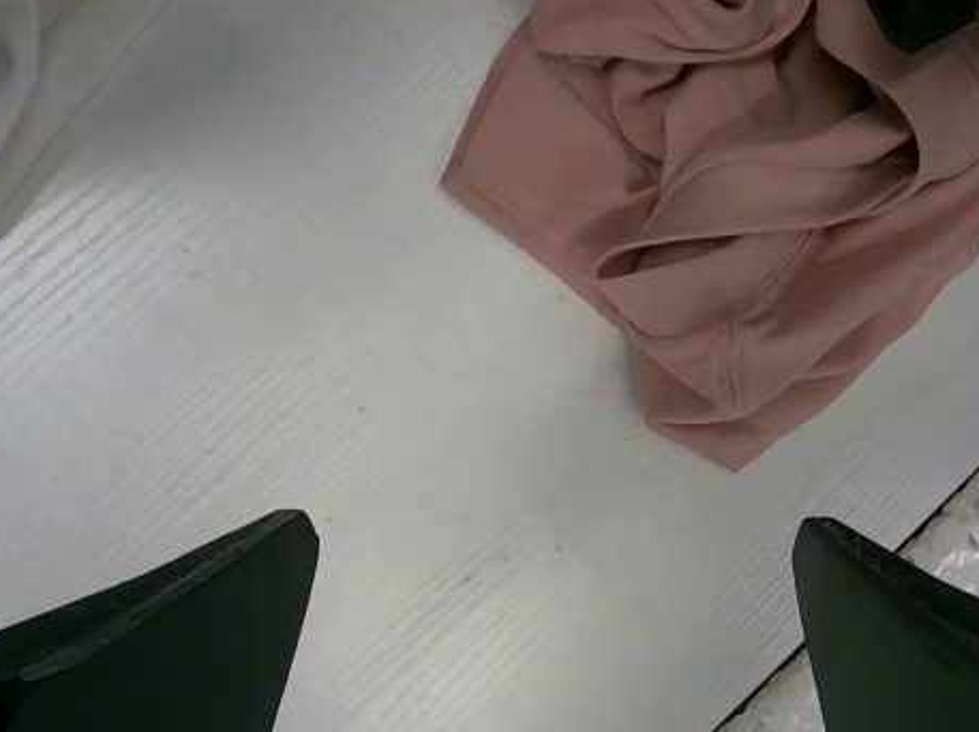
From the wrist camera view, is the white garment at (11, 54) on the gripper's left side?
Yep
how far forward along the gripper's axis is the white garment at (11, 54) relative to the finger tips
Looks like 13.9 centimetres.
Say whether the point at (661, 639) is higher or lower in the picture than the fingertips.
In the picture, the point at (661, 639) appears lower than the fingertips.
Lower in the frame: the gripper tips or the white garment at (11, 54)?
The gripper tips are lower in the frame.
